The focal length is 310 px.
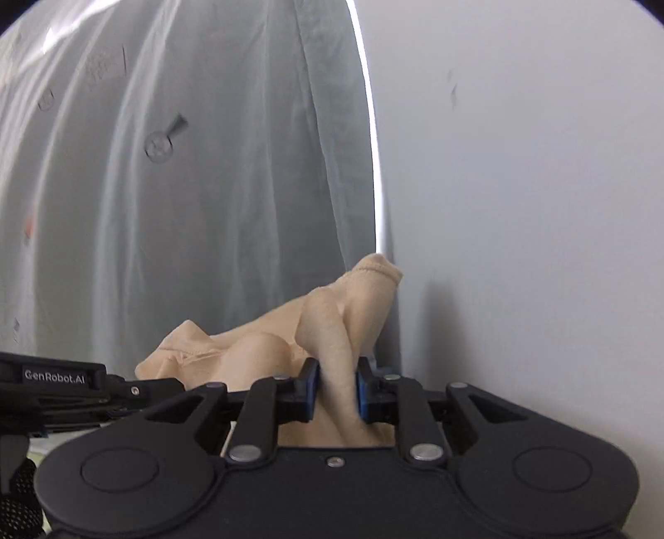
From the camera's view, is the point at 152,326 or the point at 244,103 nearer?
the point at 244,103

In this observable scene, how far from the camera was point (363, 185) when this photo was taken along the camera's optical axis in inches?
10.68

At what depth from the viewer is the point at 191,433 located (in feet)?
0.190

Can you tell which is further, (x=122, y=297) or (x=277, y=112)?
(x=122, y=297)

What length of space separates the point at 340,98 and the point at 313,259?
0.545 feet

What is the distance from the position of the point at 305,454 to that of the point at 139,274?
321 millimetres

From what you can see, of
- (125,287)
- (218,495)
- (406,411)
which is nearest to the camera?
(218,495)

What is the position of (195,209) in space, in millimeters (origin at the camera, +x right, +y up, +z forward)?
(-146, 81, 281)

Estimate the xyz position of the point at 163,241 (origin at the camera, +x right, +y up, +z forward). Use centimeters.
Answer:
(-18.5, 5.1, 28.5)

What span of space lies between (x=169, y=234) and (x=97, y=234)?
10.3 cm

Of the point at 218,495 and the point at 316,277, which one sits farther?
the point at 316,277

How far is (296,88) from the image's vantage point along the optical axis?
0.253 m

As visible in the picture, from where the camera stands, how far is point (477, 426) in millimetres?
61

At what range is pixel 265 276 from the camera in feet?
1.050

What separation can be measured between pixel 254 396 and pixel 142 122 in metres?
0.343

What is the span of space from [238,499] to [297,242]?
0.934 feet

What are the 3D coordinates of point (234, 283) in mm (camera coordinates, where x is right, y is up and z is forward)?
(-111, 7, 315)

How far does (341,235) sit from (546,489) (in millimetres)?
289

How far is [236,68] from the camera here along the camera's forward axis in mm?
249

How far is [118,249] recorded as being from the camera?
0.278 metres

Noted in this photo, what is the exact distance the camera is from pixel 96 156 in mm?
259

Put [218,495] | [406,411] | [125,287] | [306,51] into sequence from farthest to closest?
[125,287] → [306,51] → [406,411] → [218,495]

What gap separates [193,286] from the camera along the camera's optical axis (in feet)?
1.003
